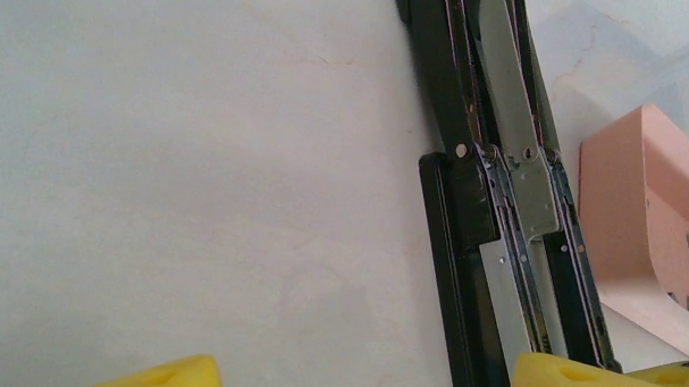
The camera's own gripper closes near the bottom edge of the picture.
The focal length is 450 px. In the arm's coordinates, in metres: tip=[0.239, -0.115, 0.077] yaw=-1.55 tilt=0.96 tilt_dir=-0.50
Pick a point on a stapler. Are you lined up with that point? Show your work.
Stapler: at (506, 223)
Going straight down, the gripper lands at: (251, 375)
Error right in the picture ~ 0.095 m
Error up in the picture ~ 0.058 m
Picture right, in the arm's axes = (cos(yaw), sin(yaw)) = (cos(-1.55), sin(-1.55)) = (0.021, -1.000)
Picture up, in the arm's axes = (-sin(yaw), cos(yaw)) = (1.000, 0.021)
Move = error right * picture right + error up * picture up = 0.095 * (0.021, -1.000) + 0.058 * (1.000, 0.021) = (0.060, -0.094) m
Target = tip + move = (0.239, -0.115) + (0.060, -0.094) = (0.299, -0.209) m
Length of the move = sqrt(0.060**2 + (-0.094)**2) = 0.112 m
Lined up (within 0.02 m)? 0.112 >= 0.02, so no
